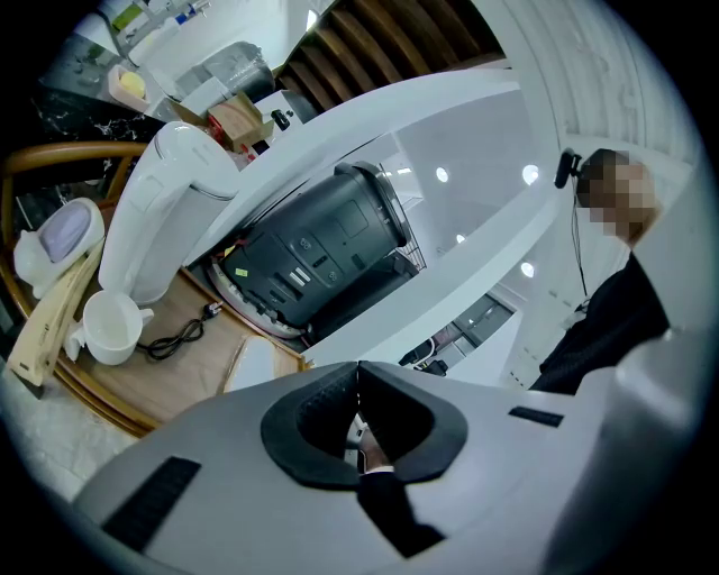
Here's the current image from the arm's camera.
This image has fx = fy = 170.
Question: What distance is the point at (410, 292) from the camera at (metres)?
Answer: Close to 0.849 m.

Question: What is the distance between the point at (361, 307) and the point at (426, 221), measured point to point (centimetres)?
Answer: roughly 511.8 cm

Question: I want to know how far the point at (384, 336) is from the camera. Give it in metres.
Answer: Somewhere near 0.765 m.

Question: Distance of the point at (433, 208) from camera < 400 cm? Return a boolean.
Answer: false

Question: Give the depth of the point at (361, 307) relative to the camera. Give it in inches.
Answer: 46.8 in or so.

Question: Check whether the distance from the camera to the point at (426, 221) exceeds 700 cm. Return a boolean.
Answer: false

